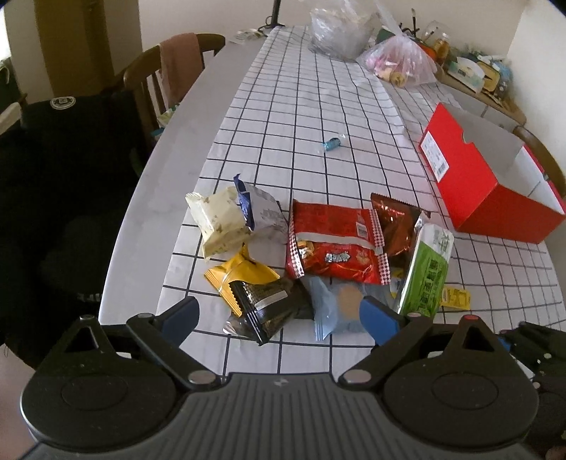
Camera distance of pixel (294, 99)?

about 0.479m

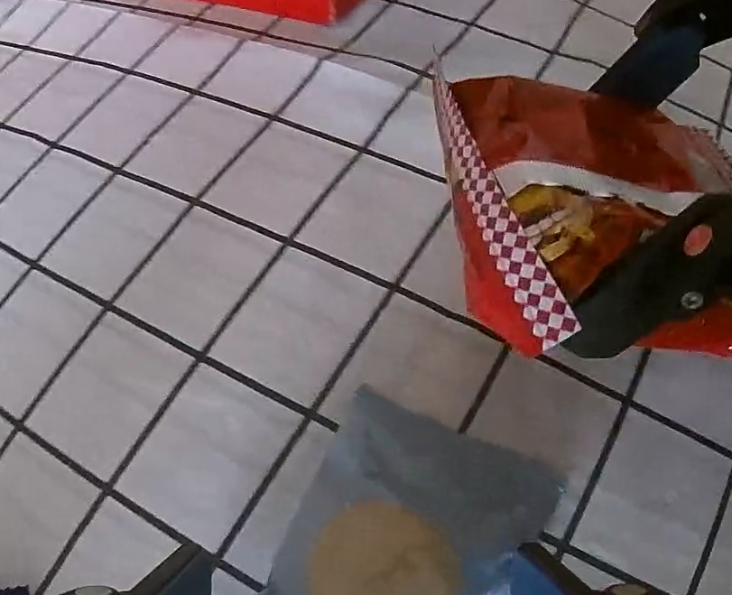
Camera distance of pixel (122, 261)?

about 0.214m

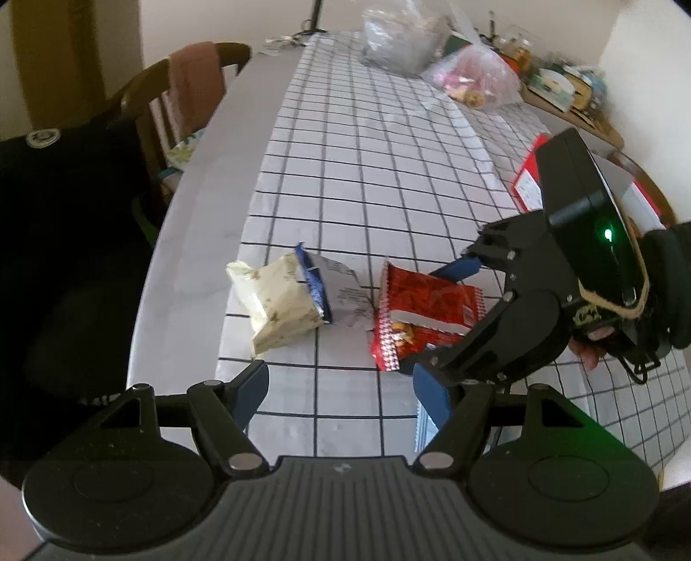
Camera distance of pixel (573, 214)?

about 0.105m

